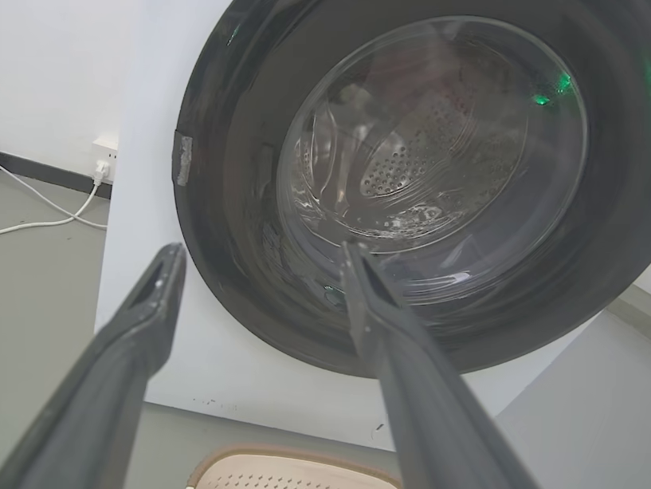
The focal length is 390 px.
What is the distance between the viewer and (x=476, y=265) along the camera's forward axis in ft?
1.604

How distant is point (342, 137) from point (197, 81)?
161mm

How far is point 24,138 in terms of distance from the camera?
0.905 meters

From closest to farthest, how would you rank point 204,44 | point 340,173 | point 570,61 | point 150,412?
point 204,44
point 570,61
point 340,173
point 150,412

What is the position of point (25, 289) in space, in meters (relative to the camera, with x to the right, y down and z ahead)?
(-0.582, 0.090, 0.689)

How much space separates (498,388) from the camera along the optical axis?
62.1 centimetres

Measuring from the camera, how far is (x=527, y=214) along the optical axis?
0.460 metres

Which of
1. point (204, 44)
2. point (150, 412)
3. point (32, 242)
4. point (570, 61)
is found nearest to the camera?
point (204, 44)

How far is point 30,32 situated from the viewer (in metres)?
0.758

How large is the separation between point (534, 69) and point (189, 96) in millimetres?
309

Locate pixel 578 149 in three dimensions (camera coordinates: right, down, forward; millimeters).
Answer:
(244, -93, 404)

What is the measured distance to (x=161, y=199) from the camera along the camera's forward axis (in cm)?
38.5

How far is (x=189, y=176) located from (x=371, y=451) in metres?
0.591

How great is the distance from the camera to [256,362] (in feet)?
1.775

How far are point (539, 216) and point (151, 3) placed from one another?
43.5cm

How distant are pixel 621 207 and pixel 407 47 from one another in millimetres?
268

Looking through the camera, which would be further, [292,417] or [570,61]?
[292,417]

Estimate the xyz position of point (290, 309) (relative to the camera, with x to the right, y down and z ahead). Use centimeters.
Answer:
(-4.1, 7.6, 45.8)

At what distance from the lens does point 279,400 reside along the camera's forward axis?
59.9cm

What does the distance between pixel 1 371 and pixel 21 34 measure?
725mm

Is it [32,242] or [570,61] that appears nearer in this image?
[570,61]

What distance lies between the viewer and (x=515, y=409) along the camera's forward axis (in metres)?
0.933
